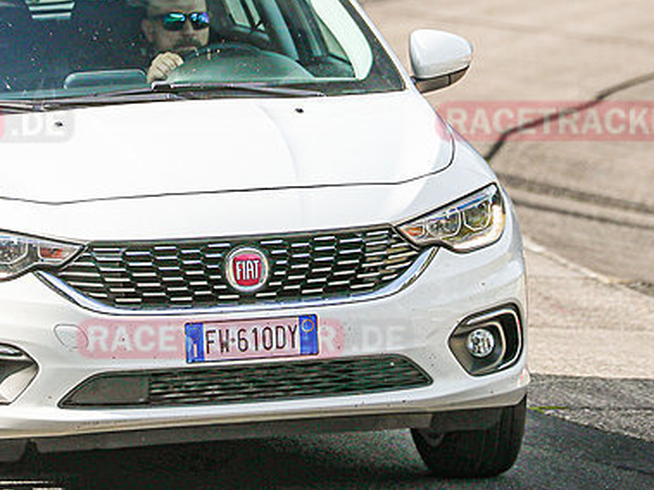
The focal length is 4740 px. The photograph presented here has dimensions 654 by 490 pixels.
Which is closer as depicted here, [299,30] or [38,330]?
[38,330]

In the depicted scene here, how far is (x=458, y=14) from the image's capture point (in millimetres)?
35622

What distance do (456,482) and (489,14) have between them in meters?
21.3

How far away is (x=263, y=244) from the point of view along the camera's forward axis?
13.2 meters

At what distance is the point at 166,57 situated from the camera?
1538 cm

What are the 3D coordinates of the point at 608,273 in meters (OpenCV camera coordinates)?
(1.46, 0.15, 24.67)

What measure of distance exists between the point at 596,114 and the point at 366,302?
57.8ft

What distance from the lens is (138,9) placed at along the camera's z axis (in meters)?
15.6

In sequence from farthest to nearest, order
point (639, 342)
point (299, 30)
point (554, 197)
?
point (554, 197)
point (639, 342)
point (299, 30)

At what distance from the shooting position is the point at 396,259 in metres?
13.5

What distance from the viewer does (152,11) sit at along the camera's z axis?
15.7 metres

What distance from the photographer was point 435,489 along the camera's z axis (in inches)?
568

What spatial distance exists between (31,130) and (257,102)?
0.87m

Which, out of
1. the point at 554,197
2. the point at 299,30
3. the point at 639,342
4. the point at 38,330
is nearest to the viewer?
the point at 38,330

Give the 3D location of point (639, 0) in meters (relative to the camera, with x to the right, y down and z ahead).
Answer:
(2.44, -1.91, 37.08)

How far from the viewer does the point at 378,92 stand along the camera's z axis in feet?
49.7

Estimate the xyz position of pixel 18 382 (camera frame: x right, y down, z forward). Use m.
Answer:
(-0.86, 0.38, 13.21)

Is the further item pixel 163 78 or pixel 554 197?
pixel 554 197

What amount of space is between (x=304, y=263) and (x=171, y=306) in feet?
1.35

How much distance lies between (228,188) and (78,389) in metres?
0.72

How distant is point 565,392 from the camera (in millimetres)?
17529

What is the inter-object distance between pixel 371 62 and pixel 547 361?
147 inches
